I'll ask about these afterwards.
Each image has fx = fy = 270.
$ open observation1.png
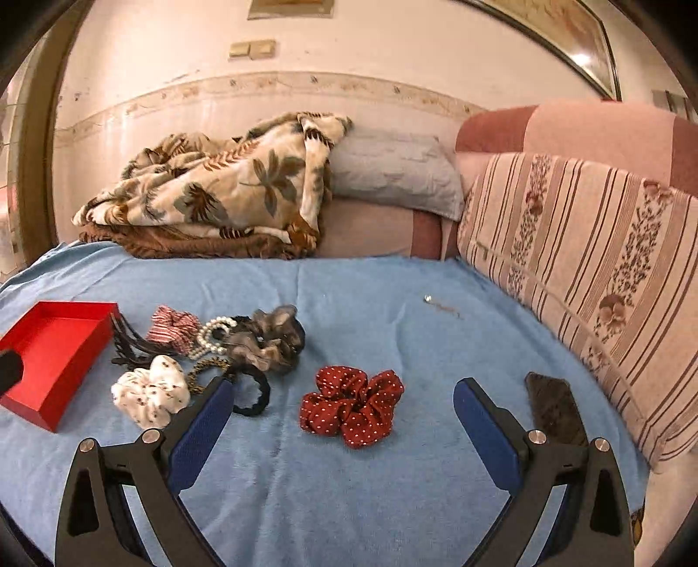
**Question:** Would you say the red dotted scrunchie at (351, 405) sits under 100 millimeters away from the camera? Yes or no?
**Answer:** No

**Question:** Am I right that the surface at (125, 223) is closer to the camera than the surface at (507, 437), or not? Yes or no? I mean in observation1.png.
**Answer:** No

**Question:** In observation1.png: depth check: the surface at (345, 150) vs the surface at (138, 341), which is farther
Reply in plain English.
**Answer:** The more distant is the surface at (345, 150).

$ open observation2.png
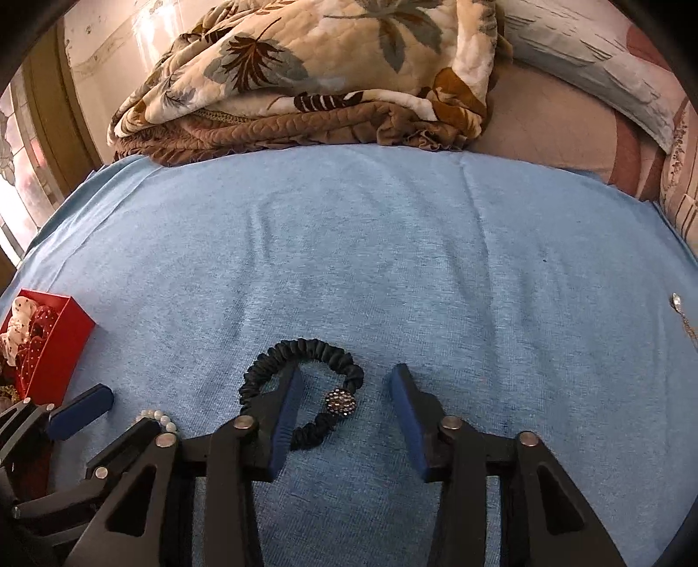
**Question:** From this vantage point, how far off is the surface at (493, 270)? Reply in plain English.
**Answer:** Estimated at 148 millimeters.

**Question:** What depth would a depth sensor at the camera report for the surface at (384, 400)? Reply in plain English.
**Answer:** The camera is 110 millimeters from the surface at (384, 400).

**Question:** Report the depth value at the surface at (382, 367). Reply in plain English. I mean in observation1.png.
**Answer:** Close to 315 millimeters.

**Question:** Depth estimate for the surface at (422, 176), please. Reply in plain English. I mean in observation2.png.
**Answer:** It's 224 millimeters away.

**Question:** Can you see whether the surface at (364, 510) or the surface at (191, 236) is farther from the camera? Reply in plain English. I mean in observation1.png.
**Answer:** The surface at (191, 236), I'd say.

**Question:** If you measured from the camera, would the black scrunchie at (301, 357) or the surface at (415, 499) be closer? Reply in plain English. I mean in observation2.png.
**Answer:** The nearer one is the surface at (415, 499).

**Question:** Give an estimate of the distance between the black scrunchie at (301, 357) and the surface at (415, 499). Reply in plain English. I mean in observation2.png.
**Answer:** Best guess: 83 millimeters.

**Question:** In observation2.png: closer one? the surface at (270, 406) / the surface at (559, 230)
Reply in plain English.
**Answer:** It's the surface at (270, 406).

